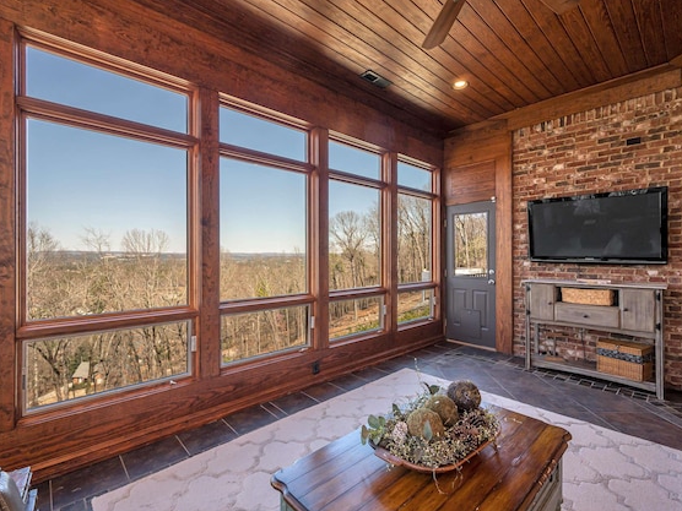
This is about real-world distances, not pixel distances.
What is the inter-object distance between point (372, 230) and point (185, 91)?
2.62 metres

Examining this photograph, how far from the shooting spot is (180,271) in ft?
9.93

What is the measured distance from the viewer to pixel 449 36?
304 cm

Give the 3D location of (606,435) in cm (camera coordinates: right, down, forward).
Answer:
(198, 135, 263)

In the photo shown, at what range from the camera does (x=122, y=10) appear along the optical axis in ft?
8.45

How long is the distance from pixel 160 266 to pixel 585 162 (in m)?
4.68

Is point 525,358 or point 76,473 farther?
point 525,358

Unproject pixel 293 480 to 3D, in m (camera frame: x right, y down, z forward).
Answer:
(-0.18, 0.88, 1.39)

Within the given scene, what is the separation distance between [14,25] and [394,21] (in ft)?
8.51

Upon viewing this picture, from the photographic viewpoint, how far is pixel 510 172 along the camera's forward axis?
472 centimetres

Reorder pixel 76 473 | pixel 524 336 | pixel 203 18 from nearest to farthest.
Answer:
pixel 76 473 → pixel 203 18 → pixel 524 336

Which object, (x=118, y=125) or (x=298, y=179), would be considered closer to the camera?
(x=118, y=125)

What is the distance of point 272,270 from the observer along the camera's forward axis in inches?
144

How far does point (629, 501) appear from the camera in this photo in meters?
1.94

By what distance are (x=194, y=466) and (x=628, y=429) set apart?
322 centimetres

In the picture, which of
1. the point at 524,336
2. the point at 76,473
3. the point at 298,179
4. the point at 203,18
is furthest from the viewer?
the point at 524,336

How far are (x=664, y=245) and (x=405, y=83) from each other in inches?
124

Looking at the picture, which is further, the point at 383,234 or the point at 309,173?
the point at 383,234

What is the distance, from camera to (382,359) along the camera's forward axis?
4.52m

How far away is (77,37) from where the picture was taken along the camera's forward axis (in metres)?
2.44

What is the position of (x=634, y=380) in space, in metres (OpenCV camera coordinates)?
(2.90, 1.23, 3.47)

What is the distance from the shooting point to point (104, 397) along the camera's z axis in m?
2.59

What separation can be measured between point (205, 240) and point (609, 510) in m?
3.20
